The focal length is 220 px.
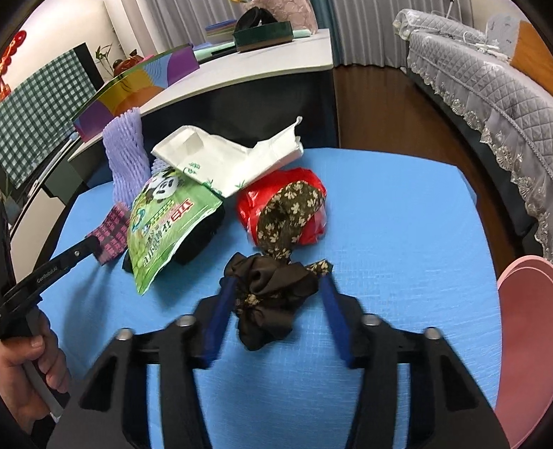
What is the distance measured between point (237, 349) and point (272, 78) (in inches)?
8.82

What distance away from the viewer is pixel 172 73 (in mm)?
309

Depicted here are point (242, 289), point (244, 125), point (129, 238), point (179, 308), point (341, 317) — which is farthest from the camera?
point (244, 125)

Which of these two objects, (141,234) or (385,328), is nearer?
(385,328)

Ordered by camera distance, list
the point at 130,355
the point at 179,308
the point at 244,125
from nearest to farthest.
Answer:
the point at 130,355 < the point at 179,308 < the point at 244,125

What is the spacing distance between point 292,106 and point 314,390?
232 millimetres

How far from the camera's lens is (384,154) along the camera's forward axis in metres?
0.204

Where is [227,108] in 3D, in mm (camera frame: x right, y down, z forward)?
(-51, -122, 201)

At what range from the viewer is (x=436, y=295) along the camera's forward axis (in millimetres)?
113

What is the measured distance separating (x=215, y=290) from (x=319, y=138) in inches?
7.06

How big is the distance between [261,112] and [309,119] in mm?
49

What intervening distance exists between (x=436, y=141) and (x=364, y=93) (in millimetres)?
577

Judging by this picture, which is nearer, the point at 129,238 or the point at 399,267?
the point at 399,267

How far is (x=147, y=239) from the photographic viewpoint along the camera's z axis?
15.9cm

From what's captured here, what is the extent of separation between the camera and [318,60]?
0.550 ft

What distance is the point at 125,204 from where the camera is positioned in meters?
0.255

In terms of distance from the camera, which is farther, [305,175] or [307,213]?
[305,175]

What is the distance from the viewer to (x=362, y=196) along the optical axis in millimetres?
179

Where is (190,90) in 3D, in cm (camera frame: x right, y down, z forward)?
(-9.9, -15.4, 20.1)

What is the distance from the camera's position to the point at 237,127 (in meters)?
0.219

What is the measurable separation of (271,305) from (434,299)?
0.111 metres

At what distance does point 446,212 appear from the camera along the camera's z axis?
148mm

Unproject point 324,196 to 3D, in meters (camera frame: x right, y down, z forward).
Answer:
(0.036, -0.021, 0.161)
